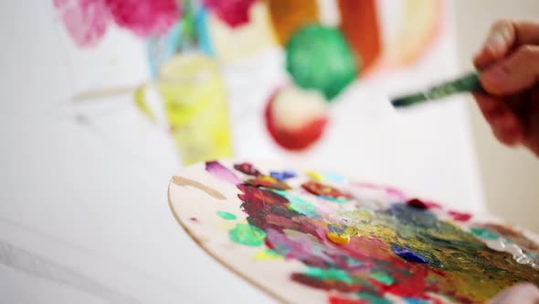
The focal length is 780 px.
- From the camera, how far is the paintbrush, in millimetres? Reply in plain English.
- 555 millimeters or so.
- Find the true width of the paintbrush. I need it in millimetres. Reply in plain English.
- Somewhere near 10 millimeters.
